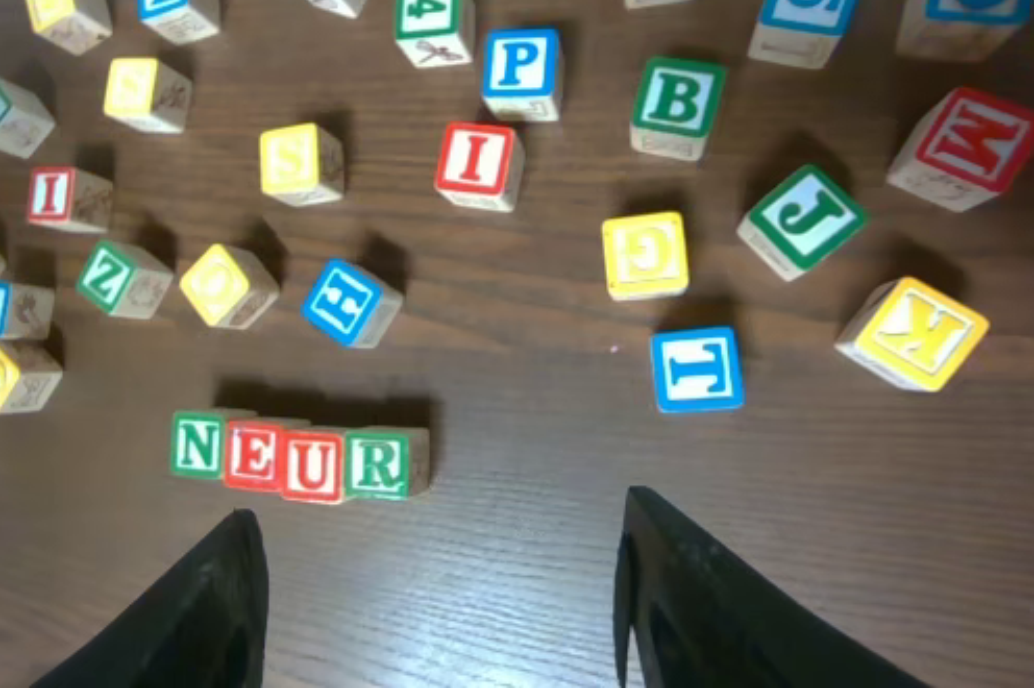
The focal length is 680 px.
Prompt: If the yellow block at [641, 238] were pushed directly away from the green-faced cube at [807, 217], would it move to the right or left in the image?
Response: left

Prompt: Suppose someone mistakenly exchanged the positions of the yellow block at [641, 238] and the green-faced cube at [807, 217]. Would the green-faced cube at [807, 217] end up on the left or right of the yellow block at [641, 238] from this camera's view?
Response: left

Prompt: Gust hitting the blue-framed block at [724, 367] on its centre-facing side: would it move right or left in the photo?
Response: right

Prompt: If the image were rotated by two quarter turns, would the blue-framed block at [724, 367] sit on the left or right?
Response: left

